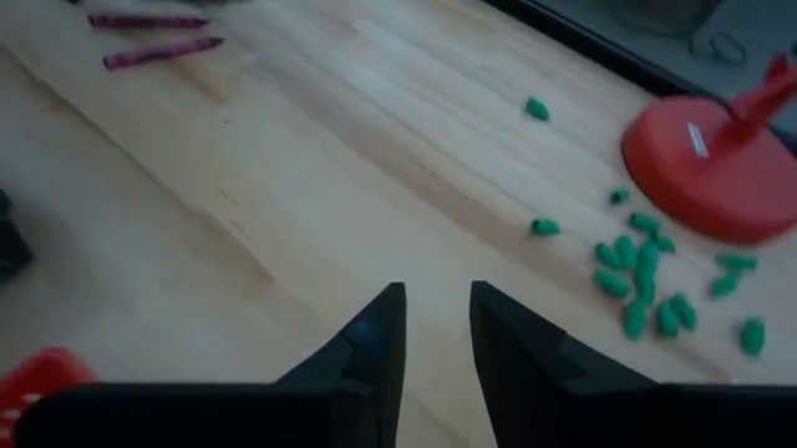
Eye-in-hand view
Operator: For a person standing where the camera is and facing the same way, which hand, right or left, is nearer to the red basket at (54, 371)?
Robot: Left.
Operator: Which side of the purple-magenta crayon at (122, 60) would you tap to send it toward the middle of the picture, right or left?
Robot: Left.
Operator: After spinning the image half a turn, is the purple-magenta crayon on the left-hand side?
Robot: No.
